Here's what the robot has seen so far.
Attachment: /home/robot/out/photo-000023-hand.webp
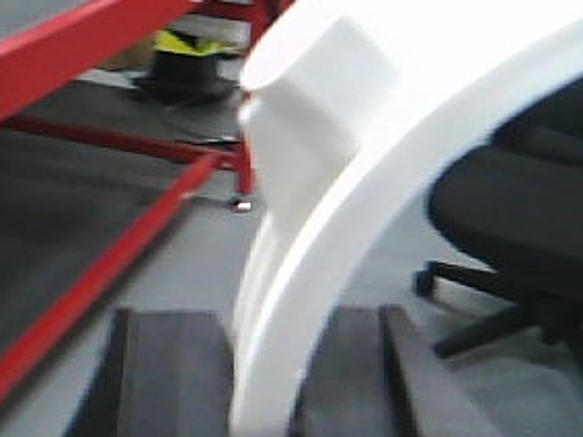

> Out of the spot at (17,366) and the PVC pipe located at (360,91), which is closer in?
The PVC pipe located at (360,91).
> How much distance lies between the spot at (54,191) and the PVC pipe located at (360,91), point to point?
Roughly 273.8 cm.
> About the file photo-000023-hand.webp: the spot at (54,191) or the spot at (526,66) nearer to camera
The spot at (526,66).
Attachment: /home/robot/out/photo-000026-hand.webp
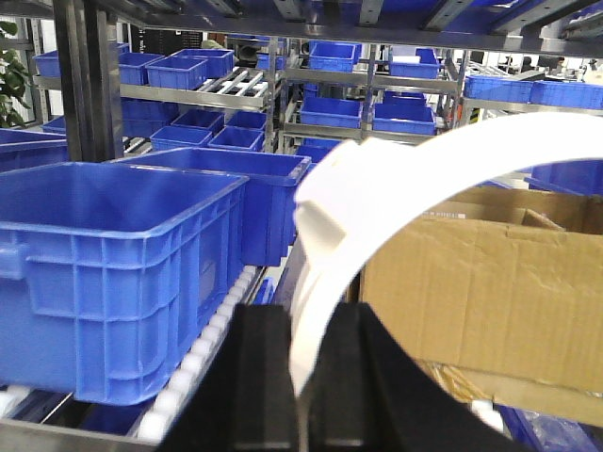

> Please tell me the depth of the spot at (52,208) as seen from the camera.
Roughly 78.0 cm.
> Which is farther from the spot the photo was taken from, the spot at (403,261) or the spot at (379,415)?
The spot at (403,261).
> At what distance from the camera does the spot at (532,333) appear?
Roughly 48.1 cm.
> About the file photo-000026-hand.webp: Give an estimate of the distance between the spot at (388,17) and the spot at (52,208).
Roughly 80.6 cm.
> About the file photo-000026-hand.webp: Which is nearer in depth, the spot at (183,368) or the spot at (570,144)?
The spot at (570,144).
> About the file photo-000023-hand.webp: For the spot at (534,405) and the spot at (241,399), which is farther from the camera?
The spot at (534,405).
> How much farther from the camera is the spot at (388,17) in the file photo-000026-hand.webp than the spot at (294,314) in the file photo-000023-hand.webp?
98.6 cm.
